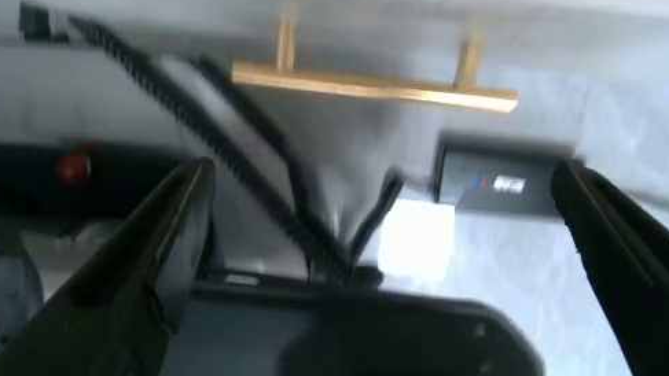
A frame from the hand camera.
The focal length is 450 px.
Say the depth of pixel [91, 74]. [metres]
Approximately 0.489 m
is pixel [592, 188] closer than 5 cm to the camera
No
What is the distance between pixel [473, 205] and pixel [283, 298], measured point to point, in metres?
Approximately 0.520 m
